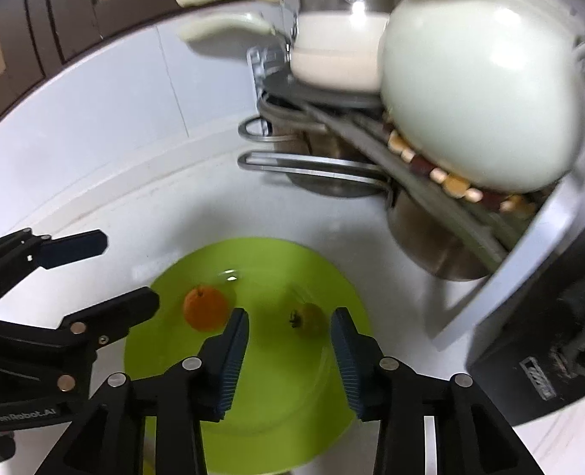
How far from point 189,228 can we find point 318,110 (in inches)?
8.24

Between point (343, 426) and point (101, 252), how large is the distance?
8.34 inches

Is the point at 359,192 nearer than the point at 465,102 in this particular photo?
No

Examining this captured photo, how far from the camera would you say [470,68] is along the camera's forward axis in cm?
7.9

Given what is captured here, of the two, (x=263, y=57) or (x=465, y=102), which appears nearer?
(x=465, y=102)

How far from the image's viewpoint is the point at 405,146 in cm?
16.0

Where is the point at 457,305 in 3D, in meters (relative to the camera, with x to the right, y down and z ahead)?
(0.165, 0.067, 0.216)

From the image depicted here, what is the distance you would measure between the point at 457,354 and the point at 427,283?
0.262ft

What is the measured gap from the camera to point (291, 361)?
196 millimetres

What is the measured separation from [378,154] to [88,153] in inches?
16.73

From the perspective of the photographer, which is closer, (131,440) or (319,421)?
(131,440)

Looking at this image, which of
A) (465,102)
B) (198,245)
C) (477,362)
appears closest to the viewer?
(465,102)

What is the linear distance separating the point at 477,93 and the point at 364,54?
147 mm

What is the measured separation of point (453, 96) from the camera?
0.314 ft

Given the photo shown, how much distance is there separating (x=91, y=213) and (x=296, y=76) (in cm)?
40.1

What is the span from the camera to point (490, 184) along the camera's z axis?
117 mm

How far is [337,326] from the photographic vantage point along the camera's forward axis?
103mm

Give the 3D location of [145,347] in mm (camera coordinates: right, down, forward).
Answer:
(-136, 101, 198)

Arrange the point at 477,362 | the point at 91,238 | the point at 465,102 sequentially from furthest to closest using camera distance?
the point at 477,362, the point at 91,238, the point at 465,102

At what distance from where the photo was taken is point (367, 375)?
0.07 metres

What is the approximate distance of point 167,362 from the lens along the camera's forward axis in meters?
0.20

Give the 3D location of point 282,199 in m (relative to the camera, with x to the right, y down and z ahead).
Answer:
(-0.013, -0.049, 0.333)

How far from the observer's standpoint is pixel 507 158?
0.09 meters
